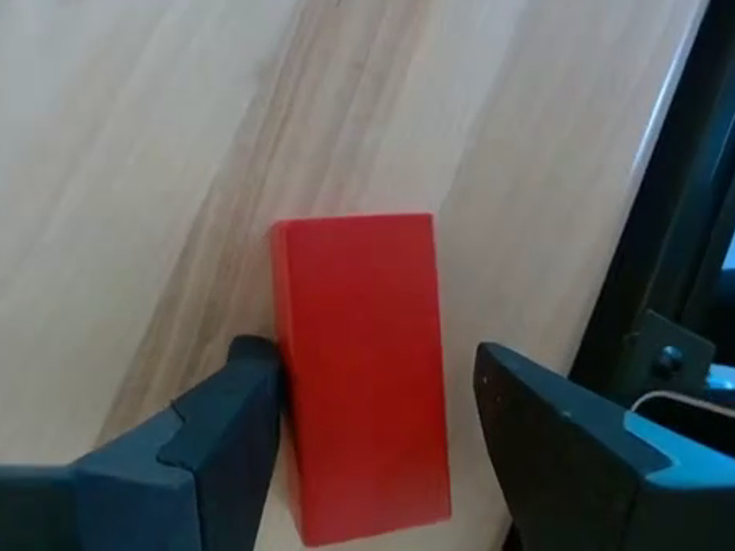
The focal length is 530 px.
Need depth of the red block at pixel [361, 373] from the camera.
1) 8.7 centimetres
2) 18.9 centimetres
1) 8.7 centimetres
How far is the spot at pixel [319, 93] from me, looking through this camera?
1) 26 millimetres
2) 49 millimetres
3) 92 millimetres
3) 92 millimetres
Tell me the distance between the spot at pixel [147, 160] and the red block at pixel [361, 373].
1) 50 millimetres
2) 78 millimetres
1) 50 millimetres
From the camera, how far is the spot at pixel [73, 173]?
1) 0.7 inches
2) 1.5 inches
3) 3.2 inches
3) 3.2 inches
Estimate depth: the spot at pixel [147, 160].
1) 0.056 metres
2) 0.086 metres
2) 0.086 metres
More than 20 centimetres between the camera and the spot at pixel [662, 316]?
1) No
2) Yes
1) No
